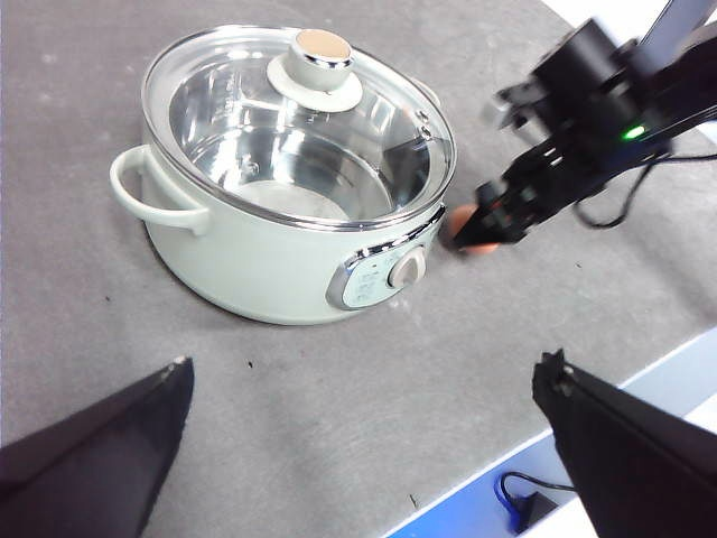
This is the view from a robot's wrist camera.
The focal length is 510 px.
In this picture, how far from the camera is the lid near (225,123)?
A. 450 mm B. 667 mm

A

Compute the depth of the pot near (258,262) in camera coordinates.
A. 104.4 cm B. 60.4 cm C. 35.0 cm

C

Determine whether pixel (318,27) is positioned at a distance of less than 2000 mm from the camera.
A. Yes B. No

A

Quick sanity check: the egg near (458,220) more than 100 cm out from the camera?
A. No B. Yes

A

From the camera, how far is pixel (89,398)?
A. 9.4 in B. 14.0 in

B

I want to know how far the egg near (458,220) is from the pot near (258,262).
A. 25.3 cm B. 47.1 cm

A

